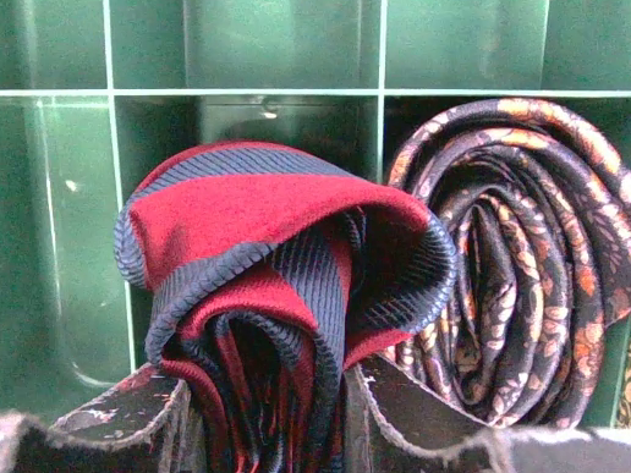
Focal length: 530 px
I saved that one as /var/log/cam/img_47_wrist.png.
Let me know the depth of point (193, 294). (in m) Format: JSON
{"estimate_m": 0.090}

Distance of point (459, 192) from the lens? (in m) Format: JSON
{"estimate_m": 0.134}

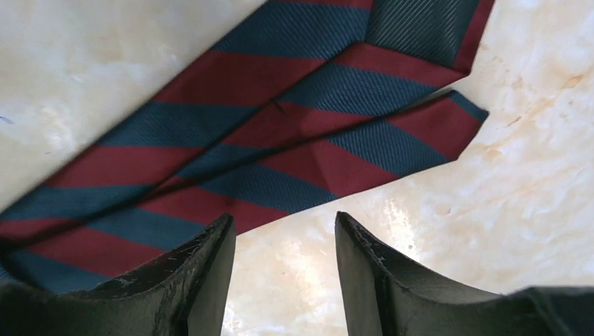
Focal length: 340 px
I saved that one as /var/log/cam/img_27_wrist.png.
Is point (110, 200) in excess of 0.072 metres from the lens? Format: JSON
{"estimate": true}

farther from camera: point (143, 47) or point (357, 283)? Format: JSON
{"estimate": "point (143, 47)"}

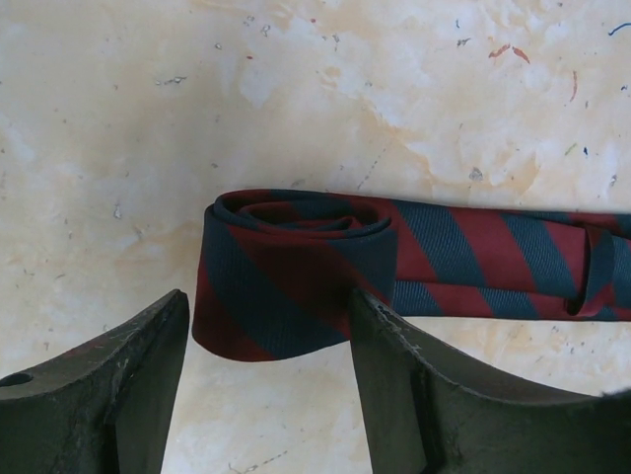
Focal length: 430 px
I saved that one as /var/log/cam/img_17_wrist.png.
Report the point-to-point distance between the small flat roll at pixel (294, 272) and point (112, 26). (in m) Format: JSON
{"estimate_m": 0.105}

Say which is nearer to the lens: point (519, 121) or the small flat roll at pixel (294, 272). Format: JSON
{"estimate": "small flat roll at pixel (294, 272)"}

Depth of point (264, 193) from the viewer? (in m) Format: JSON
{"estimate_m": 0.166}

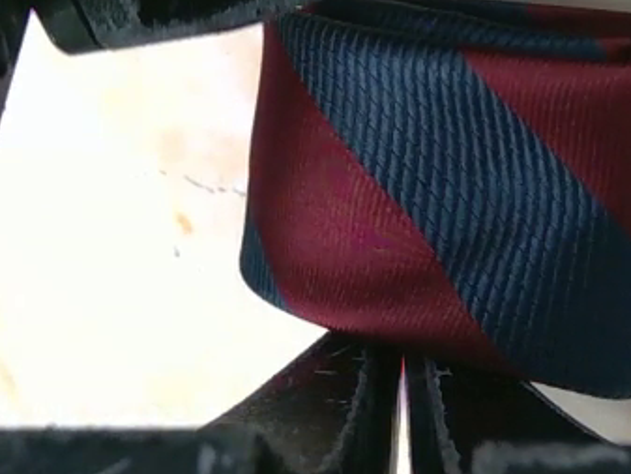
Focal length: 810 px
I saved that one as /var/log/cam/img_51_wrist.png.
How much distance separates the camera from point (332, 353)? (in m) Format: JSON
{"estimate_m": 0.101}

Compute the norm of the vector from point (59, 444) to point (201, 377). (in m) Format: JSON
{"estimate_m": 0.172}

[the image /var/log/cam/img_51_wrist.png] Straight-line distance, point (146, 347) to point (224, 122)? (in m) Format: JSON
{"estimate_m": 0.069}

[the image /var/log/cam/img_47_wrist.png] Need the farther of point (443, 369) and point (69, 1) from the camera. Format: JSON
{"estimate": "point (69, 1)"}

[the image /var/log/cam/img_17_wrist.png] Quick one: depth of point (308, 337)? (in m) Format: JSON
{"estimate_m": 0.144}

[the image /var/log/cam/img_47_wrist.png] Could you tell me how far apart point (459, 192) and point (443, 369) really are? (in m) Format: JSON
{"estimate_m": 0.048}

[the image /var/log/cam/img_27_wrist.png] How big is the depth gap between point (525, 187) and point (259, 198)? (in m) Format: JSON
{"estimate_m": 0.025}

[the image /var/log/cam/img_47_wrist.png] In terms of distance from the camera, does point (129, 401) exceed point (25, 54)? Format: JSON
{"estimate": false}

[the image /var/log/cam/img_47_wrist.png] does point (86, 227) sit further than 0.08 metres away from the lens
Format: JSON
{"estimate": true}

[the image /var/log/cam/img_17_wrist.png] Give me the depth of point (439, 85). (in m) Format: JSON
{"estimate_m": 0.188}

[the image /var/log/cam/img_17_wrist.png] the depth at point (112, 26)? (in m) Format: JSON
{"estimate_m": 0.142}

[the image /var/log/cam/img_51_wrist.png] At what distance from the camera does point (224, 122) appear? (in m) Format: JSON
{"estimate_m": 0.181}

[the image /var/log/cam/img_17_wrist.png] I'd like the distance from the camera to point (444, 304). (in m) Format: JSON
{"estimate_m": 0.203}

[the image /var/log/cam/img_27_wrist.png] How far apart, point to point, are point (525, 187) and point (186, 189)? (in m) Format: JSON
{"estimate_m": 0.180}

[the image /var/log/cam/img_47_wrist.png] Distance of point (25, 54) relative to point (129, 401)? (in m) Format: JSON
{"estimate_m": 0.148}

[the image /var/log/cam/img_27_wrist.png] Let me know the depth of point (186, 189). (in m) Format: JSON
{"estimate_m": 0.155}

